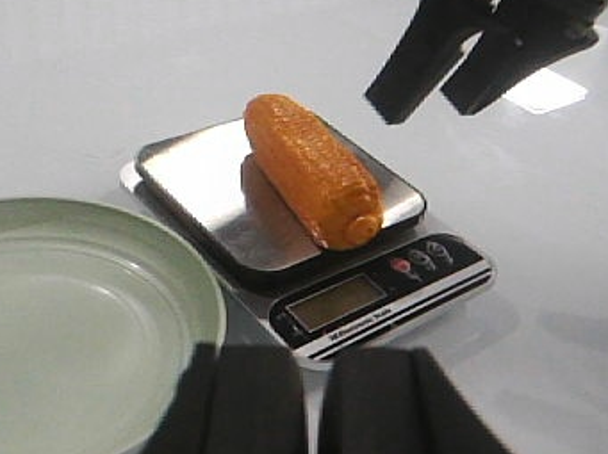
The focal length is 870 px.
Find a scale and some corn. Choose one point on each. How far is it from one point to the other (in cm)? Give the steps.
Scale: pixel (323, 301), depth ~ 46.2 cm
Corn: pixel (311, 168), depth ~ 47.3 cm
Gap in the image plane ~ 7.2 cm
Depth gap = 47.3 - 46.2 = 1.1 cm
Total distance = sqrt(gap in the image plane**2 + depth gap**2) = sqrt(7.2**2 + 1.1**2) = 7.3 cm
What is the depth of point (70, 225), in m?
0.50
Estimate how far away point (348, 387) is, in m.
0.10
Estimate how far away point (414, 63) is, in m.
0.39
